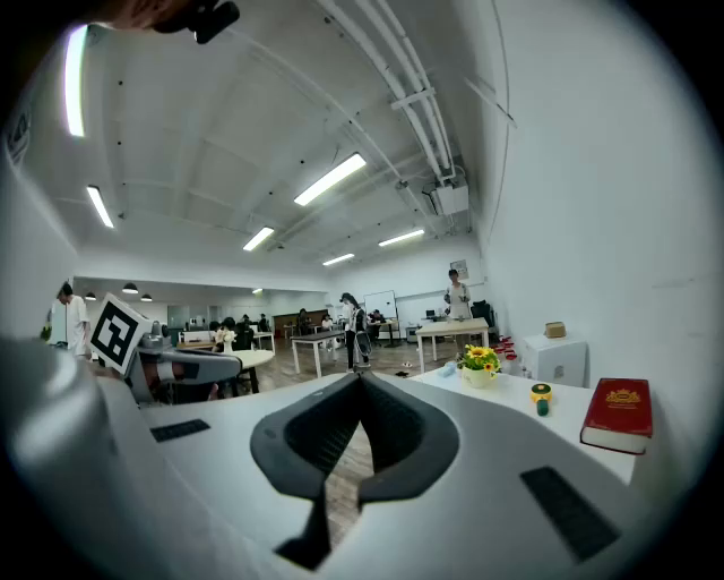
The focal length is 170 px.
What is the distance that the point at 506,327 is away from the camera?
7.895 ft

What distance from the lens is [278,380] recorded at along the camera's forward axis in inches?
116.38

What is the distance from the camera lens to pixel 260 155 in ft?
7.379

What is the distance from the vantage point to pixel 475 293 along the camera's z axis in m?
4.449

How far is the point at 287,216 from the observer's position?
403.9 centimetres

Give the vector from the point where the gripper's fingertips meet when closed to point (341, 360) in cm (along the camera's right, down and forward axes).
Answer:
(-43.3, 171.7, 387.0)

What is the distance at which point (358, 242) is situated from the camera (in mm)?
5681

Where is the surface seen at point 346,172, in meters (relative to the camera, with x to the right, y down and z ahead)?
(-0.163, -1.520, 1.999)

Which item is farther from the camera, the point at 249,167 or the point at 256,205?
the point at 256,205

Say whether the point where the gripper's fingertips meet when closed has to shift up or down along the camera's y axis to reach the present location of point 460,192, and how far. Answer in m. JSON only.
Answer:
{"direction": "up", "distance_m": 1.724}

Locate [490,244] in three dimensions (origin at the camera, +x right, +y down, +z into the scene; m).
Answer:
(2.457, -0.827, 2.690)

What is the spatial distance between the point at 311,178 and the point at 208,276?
12.196ft

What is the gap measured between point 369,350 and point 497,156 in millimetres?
3445

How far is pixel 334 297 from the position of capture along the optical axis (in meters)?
6.492

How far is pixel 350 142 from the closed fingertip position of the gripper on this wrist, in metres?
3.302

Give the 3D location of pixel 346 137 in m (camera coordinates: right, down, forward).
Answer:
(-0.198, -2.413, 2.214)

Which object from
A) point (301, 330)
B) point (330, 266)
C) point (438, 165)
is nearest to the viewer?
point (438, 165)

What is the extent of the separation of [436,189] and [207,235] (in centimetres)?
567.0

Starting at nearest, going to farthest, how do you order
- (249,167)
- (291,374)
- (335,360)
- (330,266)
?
(249,167), (291,374), (335,360), (330,266)

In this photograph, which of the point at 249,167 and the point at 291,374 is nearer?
the point at 249,167

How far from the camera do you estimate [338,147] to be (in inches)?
94.63

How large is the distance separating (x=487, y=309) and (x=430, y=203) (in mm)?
3178

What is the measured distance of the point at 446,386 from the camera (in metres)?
0.642

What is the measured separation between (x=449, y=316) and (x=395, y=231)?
3.085 meters

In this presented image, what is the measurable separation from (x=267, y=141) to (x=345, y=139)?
125.7 centimetres

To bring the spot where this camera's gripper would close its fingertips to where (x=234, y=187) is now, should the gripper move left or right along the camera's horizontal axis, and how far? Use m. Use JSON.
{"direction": "left", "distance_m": 2.531}

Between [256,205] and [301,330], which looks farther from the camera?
[301,330]
